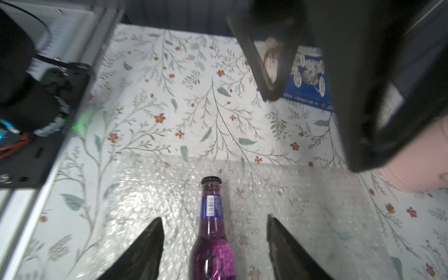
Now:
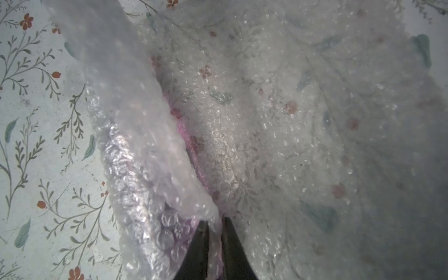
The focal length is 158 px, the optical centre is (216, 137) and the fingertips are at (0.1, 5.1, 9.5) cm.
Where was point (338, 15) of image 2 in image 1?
[352, 220]
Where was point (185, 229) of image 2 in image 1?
out of view
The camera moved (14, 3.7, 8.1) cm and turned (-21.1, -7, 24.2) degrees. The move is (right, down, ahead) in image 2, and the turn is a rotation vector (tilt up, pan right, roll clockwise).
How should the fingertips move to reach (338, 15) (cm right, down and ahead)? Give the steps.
Same point in image 1: (352, 220)
Lens distortion: small, but non-square pixels can throw off triangulation
Depth by eye ≈ 14.8 cm
Right of the camera ≈ 11.5 cm
Down from the camera ≈ -10.7 cm
From the fingertips = (right, down, depth) − fingertips = (11.5, -10.7, 14.8) − (0.1, 5.1, 9.5) = (11.4, -15.8, 5.3) cm
Between the fingers? no
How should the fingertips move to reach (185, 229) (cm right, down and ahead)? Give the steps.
Same point in image 1: out of view, so can't triangulate
Depth by eye ≈ 10.6 cm
Right of the camera ≈ -2.1 cm
Down from the camera ≈ 5.8 cm
From the fingertips = (right, down, depth) − fingertips = (-2.1, 5.8, 10.6) − (0.1, 5.1, 9.5) = (-2.2, 0.7, 1.1) cm
Between the fingers? maybe
